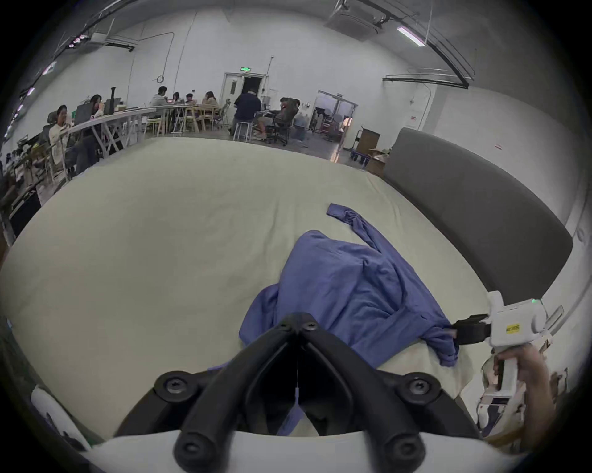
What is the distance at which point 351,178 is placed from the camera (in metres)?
1.012

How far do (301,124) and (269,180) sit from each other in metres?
6.313

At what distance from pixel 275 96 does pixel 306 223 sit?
6897mm

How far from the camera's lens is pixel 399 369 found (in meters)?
0.205

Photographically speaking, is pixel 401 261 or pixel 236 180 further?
pixel 236 180

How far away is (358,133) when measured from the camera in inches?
206.22

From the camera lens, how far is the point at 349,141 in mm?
6604

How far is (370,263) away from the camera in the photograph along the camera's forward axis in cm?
35.4

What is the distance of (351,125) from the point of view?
6.138 meters

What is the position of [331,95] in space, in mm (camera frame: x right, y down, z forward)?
(1361, -5484, 5262)

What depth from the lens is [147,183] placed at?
17.29 inches

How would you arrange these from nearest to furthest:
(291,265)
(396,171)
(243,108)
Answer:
(291,265) → (396,171) → (243,108)

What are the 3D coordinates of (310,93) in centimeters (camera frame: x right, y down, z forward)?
(53.3, -536.2, 513.3)

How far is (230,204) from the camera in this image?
0.451 m

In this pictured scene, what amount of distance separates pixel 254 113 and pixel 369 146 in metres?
3.656

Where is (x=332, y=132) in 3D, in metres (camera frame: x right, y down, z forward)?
(1.494, -4.372, 6.400)

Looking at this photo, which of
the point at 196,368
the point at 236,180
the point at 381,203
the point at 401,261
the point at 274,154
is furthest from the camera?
the point at 274,154

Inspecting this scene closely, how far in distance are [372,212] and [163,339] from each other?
73.8 cm

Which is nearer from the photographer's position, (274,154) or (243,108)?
(274,154)

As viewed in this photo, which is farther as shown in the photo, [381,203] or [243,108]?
[243,108]

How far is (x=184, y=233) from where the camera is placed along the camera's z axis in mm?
328

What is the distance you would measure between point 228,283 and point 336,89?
7.683 m

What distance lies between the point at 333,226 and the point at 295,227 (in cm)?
12.0
